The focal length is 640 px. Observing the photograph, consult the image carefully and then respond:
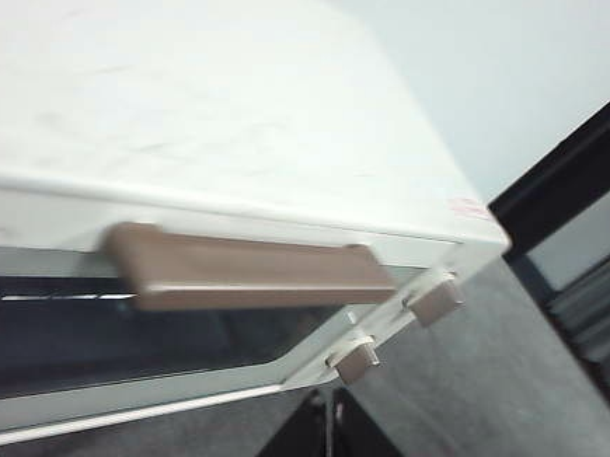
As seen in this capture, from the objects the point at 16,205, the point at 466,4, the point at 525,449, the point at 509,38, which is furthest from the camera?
the point at 509,38

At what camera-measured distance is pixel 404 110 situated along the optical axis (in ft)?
1.355

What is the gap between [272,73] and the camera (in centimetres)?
30.2

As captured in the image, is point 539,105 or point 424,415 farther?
point 539,105

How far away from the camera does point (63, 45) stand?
203 mm

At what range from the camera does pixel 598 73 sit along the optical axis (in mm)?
1045

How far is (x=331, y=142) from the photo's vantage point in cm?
29.7

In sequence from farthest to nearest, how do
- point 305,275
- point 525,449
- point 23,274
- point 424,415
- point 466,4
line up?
point 466,4, point 525,449, point 424,415, point 305,275, point 23,274

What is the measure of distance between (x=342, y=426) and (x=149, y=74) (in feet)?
0.537

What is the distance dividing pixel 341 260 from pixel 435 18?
590mm

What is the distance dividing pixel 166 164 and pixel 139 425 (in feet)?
0.763

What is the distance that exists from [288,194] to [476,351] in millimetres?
574

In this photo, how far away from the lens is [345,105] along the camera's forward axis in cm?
34.3

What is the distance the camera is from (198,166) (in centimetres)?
21.2

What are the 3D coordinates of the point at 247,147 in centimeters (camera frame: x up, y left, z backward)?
(3.0, 2.1, -24.1)

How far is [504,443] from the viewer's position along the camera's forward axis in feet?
2.136

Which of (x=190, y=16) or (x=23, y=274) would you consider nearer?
(x=23, y=274)

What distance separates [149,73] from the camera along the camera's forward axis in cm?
22.7

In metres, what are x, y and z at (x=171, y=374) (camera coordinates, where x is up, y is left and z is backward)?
(-0.076, 0.069, -0.330)

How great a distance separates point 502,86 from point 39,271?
34.34 inches

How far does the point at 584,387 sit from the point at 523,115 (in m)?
0.445

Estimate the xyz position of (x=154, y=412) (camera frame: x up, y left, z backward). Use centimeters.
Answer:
(-10.4, 8.4, -35.9)

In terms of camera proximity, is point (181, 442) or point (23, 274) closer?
point (23, 274)
